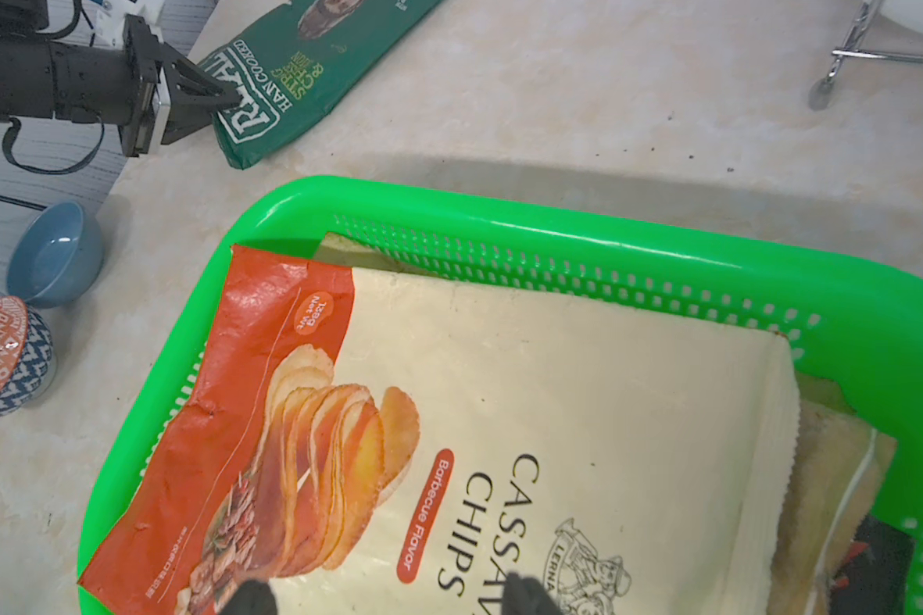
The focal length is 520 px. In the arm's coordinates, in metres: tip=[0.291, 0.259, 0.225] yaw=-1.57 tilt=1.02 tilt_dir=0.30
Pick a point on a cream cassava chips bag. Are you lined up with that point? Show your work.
Cream cassava chips bag: pixel (423, 436)
Where the gripper would land if lowered vertically: (576, 591)
Offset right in the picture ≈ -0.040 m
Offset up in the picture ≈ 0.054 m
Picture right, in the arm's axes = (cos(yaw), sin(yaw)) = (cos(-1.57), sin(-1.57)) = (0.001, -1.000)
Picture up, in the arm's axes = (-sin(yaw), cos(yaw)) = (1.000, 0.001)
Move = offset right · picture right + offset up · picture up = -0.040 · (0.001, -1.000) + 0.054 · (1.000, 0.001) = (0.054, 0.040) m
New position = tip + move = (0.291, 0.259) + (0.054, 0.040) = (0.345, 0.299) m
Length of the move = √(0.054² + 0.040²) = 0.067 m
Lined up (within 0.02 m)? 0.067 ≥ 0.02, so no
